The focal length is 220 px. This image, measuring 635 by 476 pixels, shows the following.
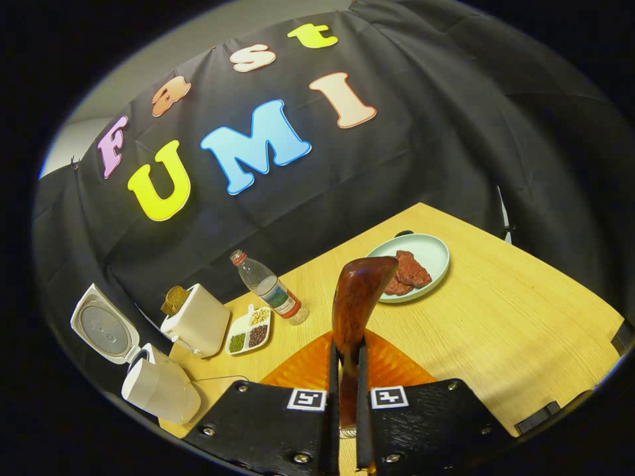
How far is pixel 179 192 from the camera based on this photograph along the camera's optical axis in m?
0.737

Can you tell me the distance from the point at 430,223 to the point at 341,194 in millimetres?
363

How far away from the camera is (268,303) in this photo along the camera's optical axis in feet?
1.386

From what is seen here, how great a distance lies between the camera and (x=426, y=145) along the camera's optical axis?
68.0cm

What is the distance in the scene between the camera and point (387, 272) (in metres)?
0.091

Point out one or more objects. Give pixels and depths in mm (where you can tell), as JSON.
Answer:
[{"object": "toaster", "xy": [195, 320], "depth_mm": 478}, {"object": "spoon", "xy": [355, 311], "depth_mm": 95}, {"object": "cooker", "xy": [159, 390]}, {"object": "bottle", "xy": [268, 288], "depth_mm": 409}, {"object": "plate", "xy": [426, 248], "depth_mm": 412}]

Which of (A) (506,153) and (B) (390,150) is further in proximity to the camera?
(B) (390,150)

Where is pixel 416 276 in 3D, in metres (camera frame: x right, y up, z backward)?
(0.177, -0.080, -0.351)

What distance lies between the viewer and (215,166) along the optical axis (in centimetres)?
72.6

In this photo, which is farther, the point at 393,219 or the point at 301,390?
the point at 393,219

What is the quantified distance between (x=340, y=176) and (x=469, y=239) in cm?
51.8

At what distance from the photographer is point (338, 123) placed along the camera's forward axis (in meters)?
0.685

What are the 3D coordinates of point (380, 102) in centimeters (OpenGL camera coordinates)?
(21.9, 60.2, -64.5)

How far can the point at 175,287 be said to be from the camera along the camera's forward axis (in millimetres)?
534

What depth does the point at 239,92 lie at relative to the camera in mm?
631

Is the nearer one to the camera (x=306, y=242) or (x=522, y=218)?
(x=522, y=218)

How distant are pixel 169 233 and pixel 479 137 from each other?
50.78 inches

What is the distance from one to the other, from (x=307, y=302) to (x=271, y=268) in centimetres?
39.9
